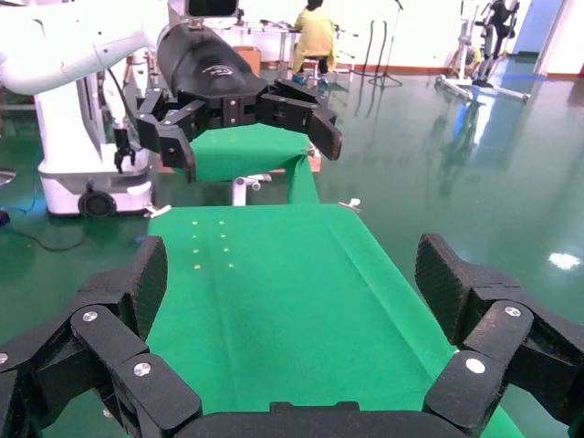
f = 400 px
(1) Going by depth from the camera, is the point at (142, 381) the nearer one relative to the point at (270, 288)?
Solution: yes
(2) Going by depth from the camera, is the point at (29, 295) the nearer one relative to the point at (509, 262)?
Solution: yes
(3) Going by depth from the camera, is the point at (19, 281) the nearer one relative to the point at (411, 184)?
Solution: yes
